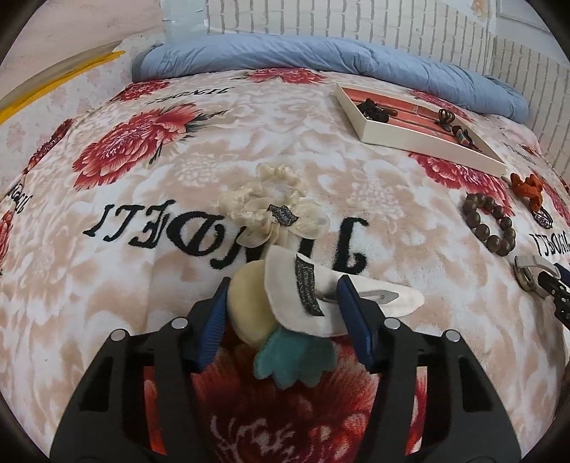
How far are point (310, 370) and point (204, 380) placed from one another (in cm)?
5.8

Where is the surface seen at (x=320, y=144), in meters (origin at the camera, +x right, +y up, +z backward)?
(0.043, 0.101, -0.256)

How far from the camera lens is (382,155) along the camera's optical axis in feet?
0.84

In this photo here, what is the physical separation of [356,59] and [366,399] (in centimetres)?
91.5

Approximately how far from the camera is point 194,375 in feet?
0.31

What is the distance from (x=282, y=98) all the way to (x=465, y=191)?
1.187 feet

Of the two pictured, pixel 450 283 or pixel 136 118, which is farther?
pixel 136 118

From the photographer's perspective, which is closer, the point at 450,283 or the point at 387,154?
the point at 450,283

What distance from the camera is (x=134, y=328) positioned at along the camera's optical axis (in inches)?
4.22

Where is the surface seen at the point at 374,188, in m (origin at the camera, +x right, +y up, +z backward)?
(0.092, 0.039, -0.210)

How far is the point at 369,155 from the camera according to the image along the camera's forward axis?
0.25m

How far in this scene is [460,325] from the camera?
0.369 ft

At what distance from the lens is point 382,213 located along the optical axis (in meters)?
0.19

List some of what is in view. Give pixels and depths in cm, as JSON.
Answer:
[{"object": "blanket", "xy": [142, 249], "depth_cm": 15.1}]

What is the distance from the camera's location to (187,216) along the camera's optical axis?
0.17m

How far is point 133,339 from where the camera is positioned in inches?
2.50

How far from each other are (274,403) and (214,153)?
0.804 ft

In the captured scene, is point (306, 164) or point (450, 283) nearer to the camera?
point (450, 283)
